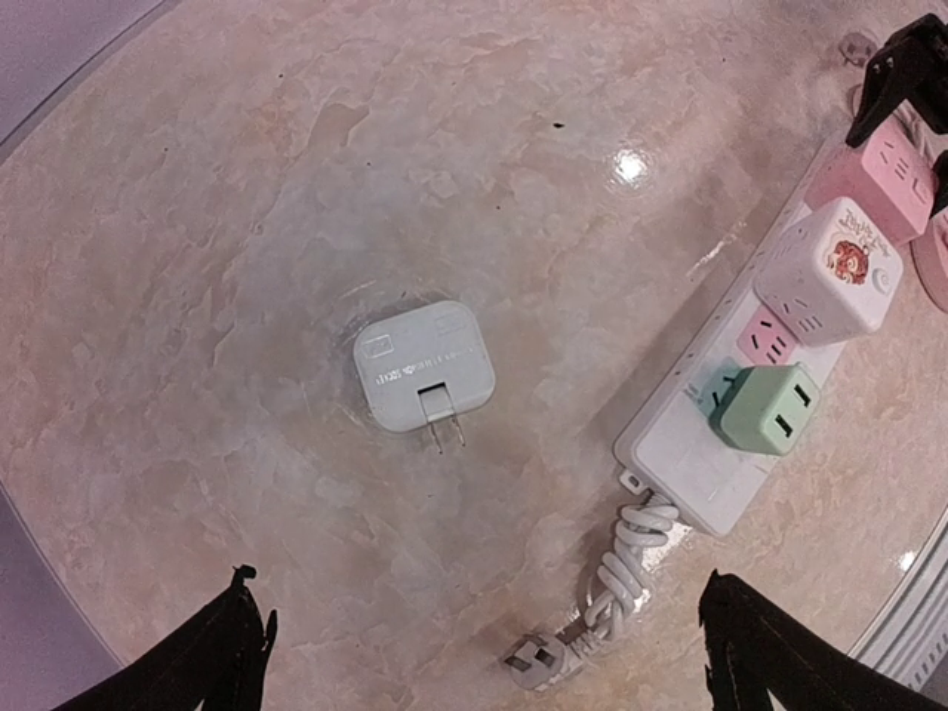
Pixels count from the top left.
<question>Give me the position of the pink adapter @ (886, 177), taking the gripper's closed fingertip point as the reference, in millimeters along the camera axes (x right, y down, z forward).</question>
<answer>(229, -151, 124)</answer>
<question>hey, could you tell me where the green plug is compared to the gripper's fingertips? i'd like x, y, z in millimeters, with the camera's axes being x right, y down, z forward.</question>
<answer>(130, -26, 118)</answer>
